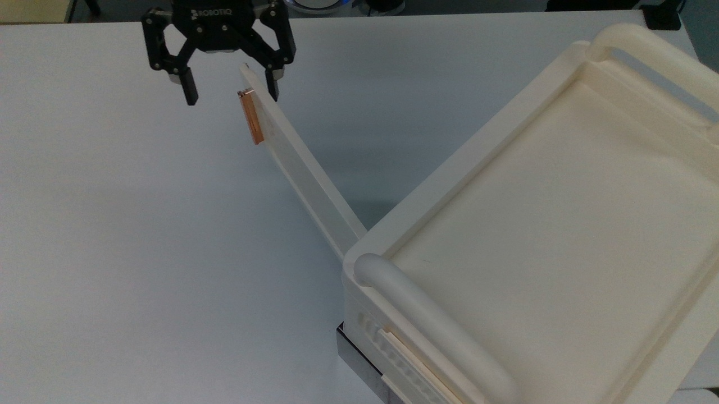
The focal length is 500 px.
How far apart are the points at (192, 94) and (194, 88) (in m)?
0.012
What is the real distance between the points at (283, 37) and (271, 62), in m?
0.032
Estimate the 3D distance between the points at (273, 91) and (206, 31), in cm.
9.0
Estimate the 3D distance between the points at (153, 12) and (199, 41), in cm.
5.1
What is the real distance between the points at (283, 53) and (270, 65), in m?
0.020
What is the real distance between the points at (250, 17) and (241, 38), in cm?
2.4
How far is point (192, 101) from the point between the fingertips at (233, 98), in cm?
4.5
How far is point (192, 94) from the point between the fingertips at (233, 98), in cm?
4.5
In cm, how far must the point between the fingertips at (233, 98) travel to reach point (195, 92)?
4.5
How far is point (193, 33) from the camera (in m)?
0.502
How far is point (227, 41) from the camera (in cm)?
51.5
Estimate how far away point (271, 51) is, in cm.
54.1
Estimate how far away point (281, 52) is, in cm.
52.1
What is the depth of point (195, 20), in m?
0.502
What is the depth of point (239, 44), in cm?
51.1
